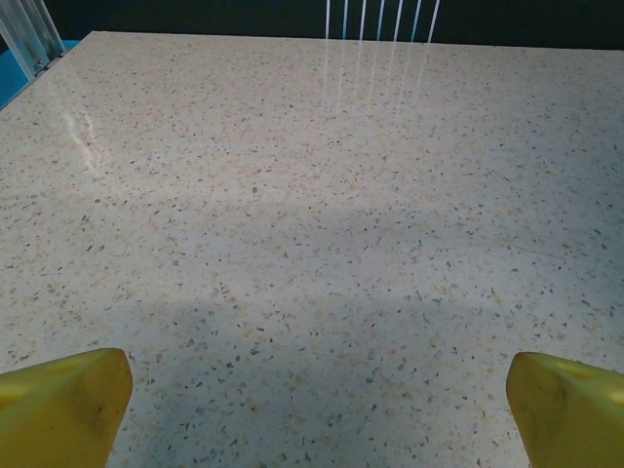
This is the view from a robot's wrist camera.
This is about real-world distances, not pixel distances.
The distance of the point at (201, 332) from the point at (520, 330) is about 6.0 in.
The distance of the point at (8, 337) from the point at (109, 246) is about 2.5 in.
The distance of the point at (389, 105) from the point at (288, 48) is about 5.6 in.
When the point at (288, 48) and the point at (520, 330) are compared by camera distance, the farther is the point at (288, 48).
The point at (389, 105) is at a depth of 12.5 in.
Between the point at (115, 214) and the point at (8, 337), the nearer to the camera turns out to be the point at (8, 337).
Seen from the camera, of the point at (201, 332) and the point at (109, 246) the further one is the point at (109, 246).
